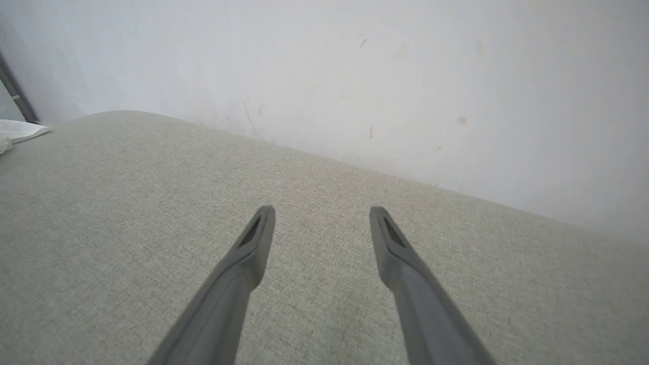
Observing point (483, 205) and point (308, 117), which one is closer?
point (483, 205)

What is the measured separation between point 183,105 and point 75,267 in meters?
0.526

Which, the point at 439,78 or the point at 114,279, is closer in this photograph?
the point at 114,279

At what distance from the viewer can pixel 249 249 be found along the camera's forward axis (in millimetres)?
85

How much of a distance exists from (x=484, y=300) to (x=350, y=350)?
0.310 ft

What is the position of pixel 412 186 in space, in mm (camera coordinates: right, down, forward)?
(101, 5, 279)

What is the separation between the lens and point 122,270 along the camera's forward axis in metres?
0.162

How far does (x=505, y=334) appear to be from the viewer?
13.9 centimetres

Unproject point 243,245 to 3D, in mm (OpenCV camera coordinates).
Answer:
(-27, 22, 87)

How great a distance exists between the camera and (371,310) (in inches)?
5.83

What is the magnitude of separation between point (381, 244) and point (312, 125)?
0.390 meters

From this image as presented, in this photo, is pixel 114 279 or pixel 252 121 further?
pixel 252 121

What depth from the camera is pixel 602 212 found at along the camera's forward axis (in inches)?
12.15

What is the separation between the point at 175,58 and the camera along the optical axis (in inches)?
20.63

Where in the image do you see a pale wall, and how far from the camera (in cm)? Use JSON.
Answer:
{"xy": [405, 76], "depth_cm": 33.8}

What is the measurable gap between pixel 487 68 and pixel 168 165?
1.268ft

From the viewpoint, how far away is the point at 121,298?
146mm

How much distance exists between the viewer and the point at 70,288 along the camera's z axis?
5.87 inches
